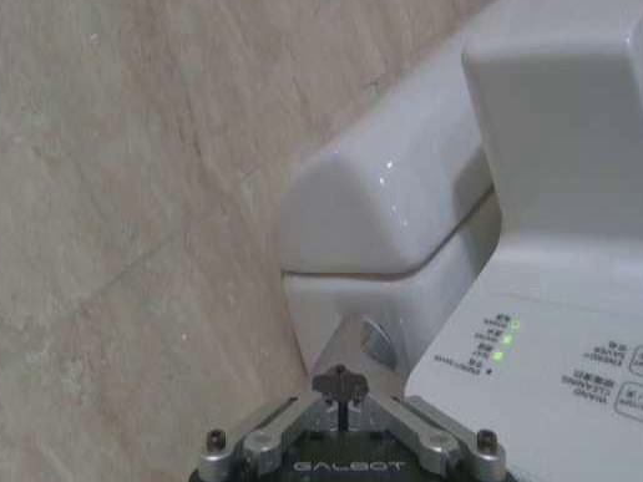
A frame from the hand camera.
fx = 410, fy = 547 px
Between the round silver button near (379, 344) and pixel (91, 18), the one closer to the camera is the round silver button near (379, 344).
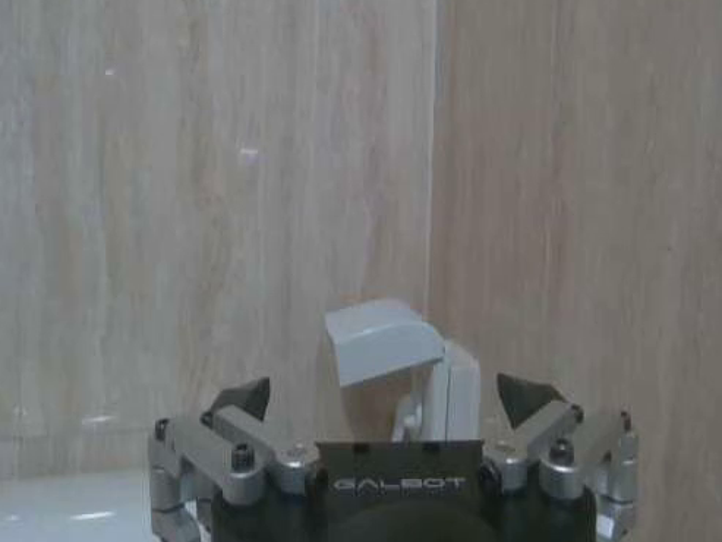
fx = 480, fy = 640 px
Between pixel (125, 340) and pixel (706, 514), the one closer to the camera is pixel (706, 514).
